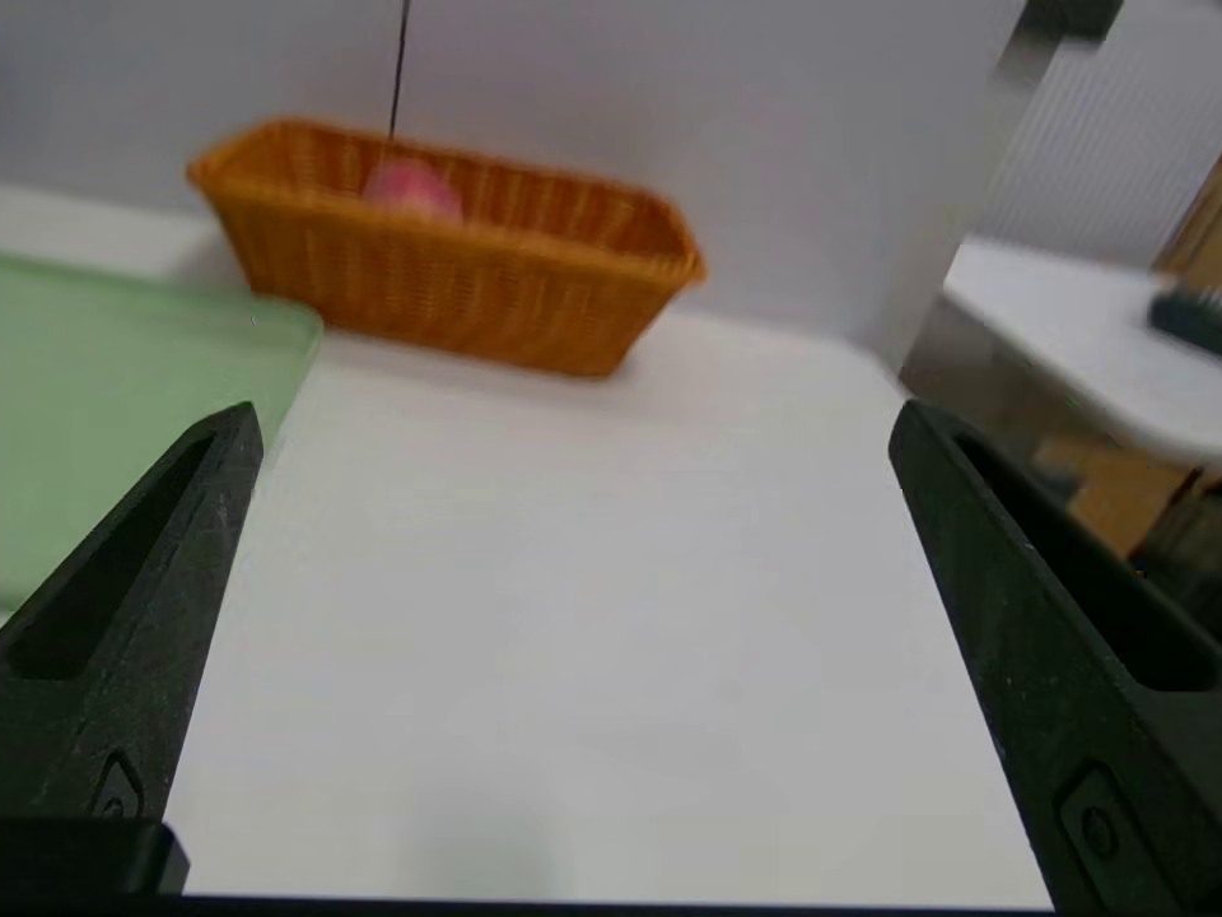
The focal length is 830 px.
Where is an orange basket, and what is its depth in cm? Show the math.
Position in the image: (531, 284)
Edges: (209, 200), (672, 295)
Size in the image = √((672 − 209)² + (295 − 200)²) = 473 px
Physical size ≈ 25.2 cm
Depth = focal length × physical size ÷ size in the image = 830 × 25.2 ÷ 473 = 44.2 cm
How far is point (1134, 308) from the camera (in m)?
1.19
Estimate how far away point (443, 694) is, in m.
0.29
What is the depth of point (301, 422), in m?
0.43
